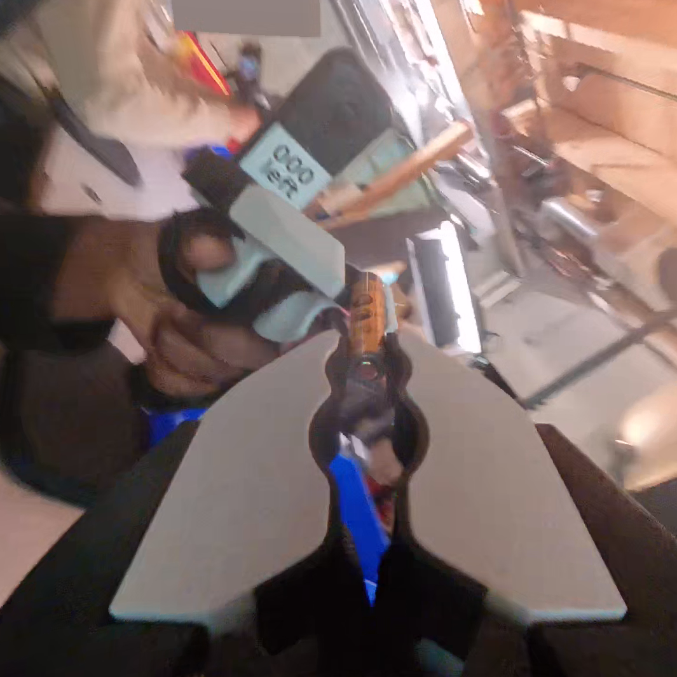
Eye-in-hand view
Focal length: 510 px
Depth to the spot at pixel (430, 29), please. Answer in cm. Its depth is about 477.4 centimeters.
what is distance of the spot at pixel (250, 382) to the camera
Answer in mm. The spot at pixel (250, 382) sits about 106 millimeters away.
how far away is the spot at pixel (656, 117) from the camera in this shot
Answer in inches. I'd say 156.1 inches.
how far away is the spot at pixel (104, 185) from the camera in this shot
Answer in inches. That's 33.9 inches.
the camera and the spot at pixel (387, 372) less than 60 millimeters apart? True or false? False.
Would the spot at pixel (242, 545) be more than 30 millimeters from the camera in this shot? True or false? True.
